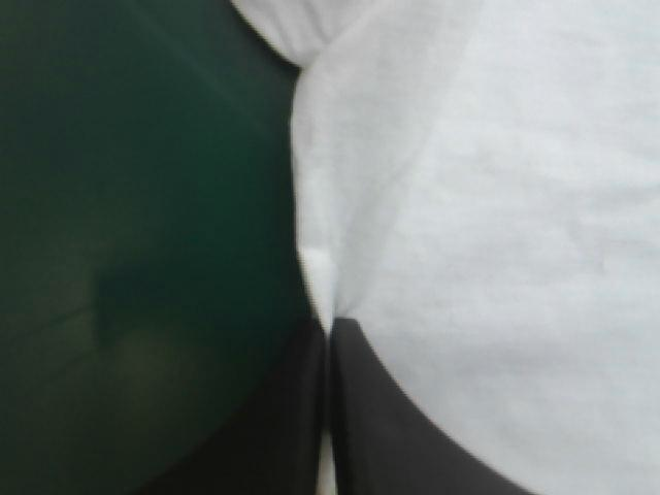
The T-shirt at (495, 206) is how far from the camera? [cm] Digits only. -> 12.2
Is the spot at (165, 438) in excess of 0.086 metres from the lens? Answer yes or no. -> yes
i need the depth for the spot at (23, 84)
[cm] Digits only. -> 11.0
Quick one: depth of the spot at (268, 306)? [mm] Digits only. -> 122
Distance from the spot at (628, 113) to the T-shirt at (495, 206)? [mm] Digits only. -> 36
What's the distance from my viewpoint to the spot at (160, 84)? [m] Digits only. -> 0.111
